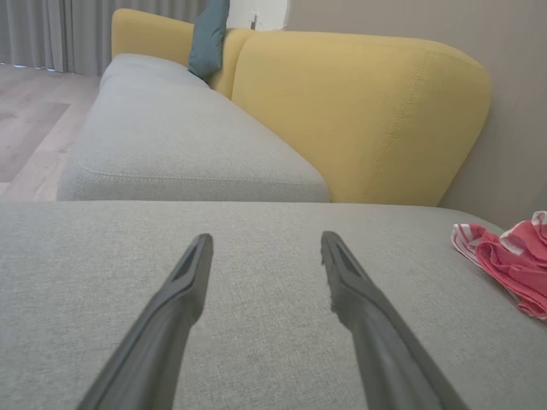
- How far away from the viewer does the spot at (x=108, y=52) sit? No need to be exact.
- 114 inches
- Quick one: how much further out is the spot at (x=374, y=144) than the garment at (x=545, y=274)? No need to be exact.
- 13 inches
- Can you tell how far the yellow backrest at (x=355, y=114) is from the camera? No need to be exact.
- 26 inches
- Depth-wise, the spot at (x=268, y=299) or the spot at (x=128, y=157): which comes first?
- the spot at (x=268, y=299)
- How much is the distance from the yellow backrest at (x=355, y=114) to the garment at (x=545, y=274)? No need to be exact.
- 19 inches
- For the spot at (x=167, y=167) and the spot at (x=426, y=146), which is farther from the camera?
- the spot at (x=426, y=146)
